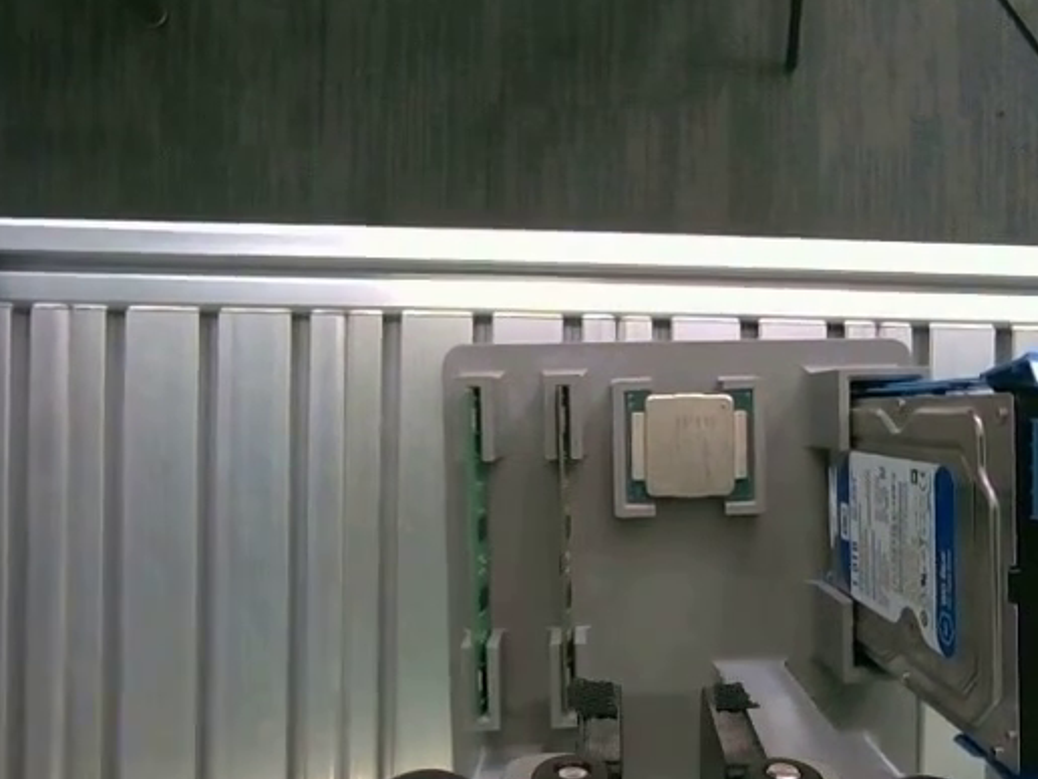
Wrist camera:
### If a robot wrongly reported which side of the square silver processor at (688, 437) the hard drive at (966, 584) is on, what did it report, left or right?
Left

### Would a person facing the camera see the square silver processor at (688, 437) to the left of the hard drive at (966, 584)?
No

### When painting this scene from back to front, would the square silver processor at (688, 437) be painted before the hard drive at (966, 584)?
Yes

